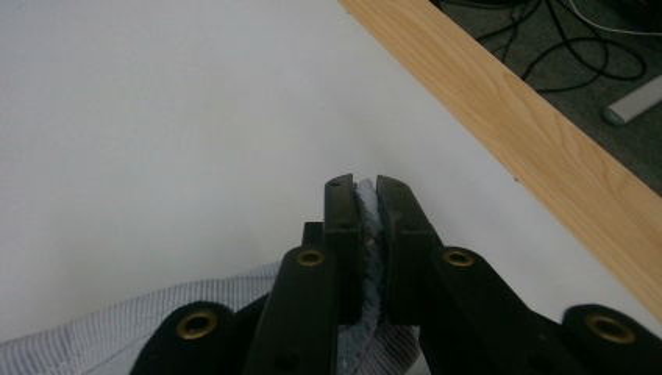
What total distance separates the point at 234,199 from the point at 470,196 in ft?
0.507

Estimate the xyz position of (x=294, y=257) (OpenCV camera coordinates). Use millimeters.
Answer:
(-8, 15, 75)

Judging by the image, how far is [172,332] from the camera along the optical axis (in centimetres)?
5.7

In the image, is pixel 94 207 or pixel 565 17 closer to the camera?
pixel 94 207

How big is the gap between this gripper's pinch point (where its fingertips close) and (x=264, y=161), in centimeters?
13.2

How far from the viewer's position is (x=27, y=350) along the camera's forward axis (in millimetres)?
168

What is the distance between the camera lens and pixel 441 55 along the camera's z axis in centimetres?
31.0

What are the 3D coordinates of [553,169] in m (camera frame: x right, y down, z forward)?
(0.170, -0.013, 0.257)

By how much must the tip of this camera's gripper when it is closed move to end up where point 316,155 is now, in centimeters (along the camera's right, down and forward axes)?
(-1.9, -2.8, 12.3)

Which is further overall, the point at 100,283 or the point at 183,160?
the point at 183,160

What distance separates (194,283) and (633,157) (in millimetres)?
1258

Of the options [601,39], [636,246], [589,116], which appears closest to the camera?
[636,246]

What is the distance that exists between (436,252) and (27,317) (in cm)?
22.1

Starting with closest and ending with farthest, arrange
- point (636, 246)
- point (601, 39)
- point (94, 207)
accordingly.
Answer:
point (94, 207)
point (636, 246)
point (601, 39)

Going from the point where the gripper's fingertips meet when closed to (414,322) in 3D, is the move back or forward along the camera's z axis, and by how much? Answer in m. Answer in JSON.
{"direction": "back", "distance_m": 0.032}

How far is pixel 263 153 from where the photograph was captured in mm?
234

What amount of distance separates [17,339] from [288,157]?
174 mm

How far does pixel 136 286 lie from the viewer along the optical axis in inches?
7.49

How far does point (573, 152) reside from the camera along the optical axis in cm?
26.5

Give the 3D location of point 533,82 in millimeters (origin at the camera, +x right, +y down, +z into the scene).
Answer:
(669, -346, 1112)

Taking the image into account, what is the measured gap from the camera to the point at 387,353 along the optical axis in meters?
0.088

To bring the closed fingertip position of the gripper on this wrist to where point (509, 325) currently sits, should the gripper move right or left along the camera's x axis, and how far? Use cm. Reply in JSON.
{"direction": "right", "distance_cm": 2.0}

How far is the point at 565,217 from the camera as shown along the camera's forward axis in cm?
24.0

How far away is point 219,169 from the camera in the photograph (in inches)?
8.92

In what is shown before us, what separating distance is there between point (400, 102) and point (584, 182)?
15.1cm

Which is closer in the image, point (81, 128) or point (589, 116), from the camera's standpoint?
point (81, 128)

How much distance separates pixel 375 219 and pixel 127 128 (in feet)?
0.715
